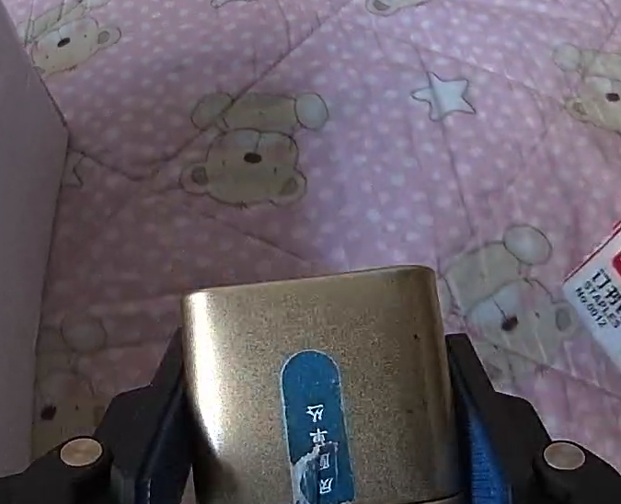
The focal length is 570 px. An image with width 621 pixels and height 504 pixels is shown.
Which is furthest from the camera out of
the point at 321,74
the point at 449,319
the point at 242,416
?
the point at 321,74

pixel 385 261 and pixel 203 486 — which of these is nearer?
pixel 203 486

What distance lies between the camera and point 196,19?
0.268 m

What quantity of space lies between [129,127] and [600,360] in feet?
0.719

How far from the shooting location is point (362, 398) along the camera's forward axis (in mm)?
96

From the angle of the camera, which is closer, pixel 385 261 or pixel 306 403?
pixel 306 403

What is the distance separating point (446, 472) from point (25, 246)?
0.537ft

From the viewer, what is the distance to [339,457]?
0.307ft

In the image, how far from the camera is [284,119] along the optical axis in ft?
0.797

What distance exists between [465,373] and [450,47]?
200 mm

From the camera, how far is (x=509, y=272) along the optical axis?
0.212 meters

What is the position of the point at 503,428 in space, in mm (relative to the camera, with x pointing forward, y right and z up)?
(88, 31, -29)

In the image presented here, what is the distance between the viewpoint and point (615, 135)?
0.238m

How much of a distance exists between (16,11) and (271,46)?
0.157 metres

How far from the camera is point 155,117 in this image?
245 mm

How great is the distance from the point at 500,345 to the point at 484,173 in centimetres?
7.3

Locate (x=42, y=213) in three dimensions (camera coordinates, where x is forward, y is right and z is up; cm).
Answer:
(20.7, -10.4, 1.3)

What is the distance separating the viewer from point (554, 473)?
7.5 cm

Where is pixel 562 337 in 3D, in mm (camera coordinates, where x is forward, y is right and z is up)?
(202, 95, -34)

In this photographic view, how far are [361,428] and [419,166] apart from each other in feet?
0.515

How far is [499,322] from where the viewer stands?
20.5 centimetres

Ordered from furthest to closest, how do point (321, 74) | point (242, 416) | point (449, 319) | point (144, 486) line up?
point (321, 74) > point (449, 319) > point (242, 416) > point (144, 486)

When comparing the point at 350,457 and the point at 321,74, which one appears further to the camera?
the point at 321,74
